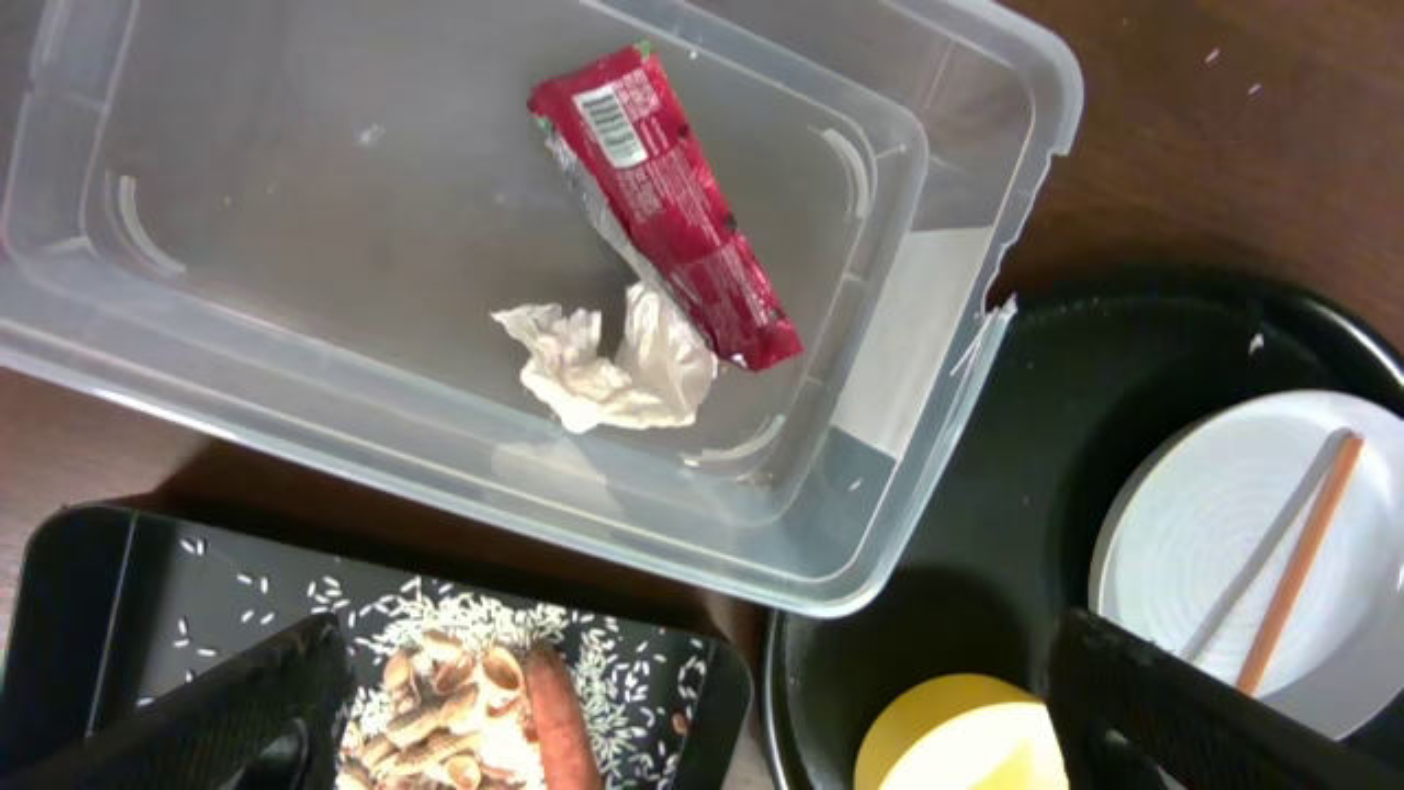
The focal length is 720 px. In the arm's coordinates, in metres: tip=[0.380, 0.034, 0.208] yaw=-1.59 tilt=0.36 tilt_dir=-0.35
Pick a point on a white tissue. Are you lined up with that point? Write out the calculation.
White tissue: at (637, 393)
Spot straight below the gripper: (643, 429)
Offset right in the picture ≈ -0.002 m
Offset up in the picture ≈ 0.013 m
Picture right, in the arm's axes = (cos(yaw), sin(yaw)) = (cos(-1.59), sin(-1.59)) = (-0.019, -1.000)
Picture up, in the arm's axes = (-sin(yaw), cos(yaw)) = (1.000, -0.019)
Move = offset right × picture right + offset up × picture up = -0.002 × (-0.019, -1.000) + 0.013 × (1.000, -0.019) = (0.013, 0.002) m
Goal = tip + move = (0.380, 0.034) + (0.013, 0.002) = (0.393, 0.036) m
Distance to move = √(0.013² + 0.002²) = 0.013 m
Lined up (within 0.02 m)? 0.013 < 0.02, so yes
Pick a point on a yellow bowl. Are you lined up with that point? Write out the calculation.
Yellow bowl: at (961, 736)
Spot straight below the gripper: (643, 429)
Offset right in the picture ≈ 0.137 m
Offset up in the picture ≈ -0.134 m
Picture right, in the arm's axes = (cos(yaw), sin(yaw)) = (cos(-1.59), sin(-1.59)) = (-0.019, -1.000)
Picture up, in the arm's axes = (-sin(yaw), cos(yaw)) = (1.000, -0.019)
Move = offset right × picture right + offset up × picture up = 0.137 × (-0.019, -1.000) + (-0.134) × (1.000, -0.019) = (-0.137, -0.134) m
Goal = tip + move = (0.380, 0.034) + (-0.137, -0.134) = (0.243, -0.100) m
Distance to move = √((-0.137)² + (-0.134)²) = 0.192 m
Lined up (within 0.02 m)? 0.192 ≥ 0.02, so no
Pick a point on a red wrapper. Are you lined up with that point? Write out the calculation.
Red wrapper: at (606, 108)
Spot straight below the gripper: (643, 429)
Offset right in the picture ≈ -0.014 m
Offset up in the picture ≈ 0.121 m
Picture right, in the arm's axes = (cos(yaw), sin(yaw)) = (cos(-1.59), sin(-1.59)) = (-0.019, -1.000)
Picture up, in the arm's axes = (-sin(yaw), cos(yaw)) = (1.000, -0.019)
Move = offset right × picture right + offset up × picture up = -0.014 × (-0.019, -1.000) + 0.121 × (1.000, -0.019) = (0.121, 0.012) m
Goal = tip + move = (0.380, 0.034) + (0.121, 0.012) = (0.501, 0.046) m
Distance to move = √(0.121² + 0.012²) = 0.122 m
Lined up (within 0.02 m)? 0.122 ≥ 0.02, so no
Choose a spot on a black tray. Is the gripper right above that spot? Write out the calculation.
Black tray: at (1128, 354)
Spot straight below the gripper: (643, 429)
Offset right in the picture ≈ 0.229 m
Offset up in the picture ≈ 0.028 m
Picture right, in the arm's axes = (cos(yaw), sin(yaw)) = (cos(-1.59), sin(-1.59)) = (-0.019, -1.000)
Picture up, in the arm's axes = (-sin(yaw), cos(yaw)) = (1.000, -0.019)
Move = offset right × picture right + offset up × picture up = 0.229 × (-0.019, -1.000) + 0.028 × (1.000, -0.019) = (0.024, -0.230) m
Goal = tip + move = (0.380, 0.034) + (0.024, -0.230) = (0.404, -0.196) m
Distance to move = √(0.024² + (-0.230)²) = 0.231 m
Lined up (within 0.02 m)? 0.231 ≥ 0.02, so no
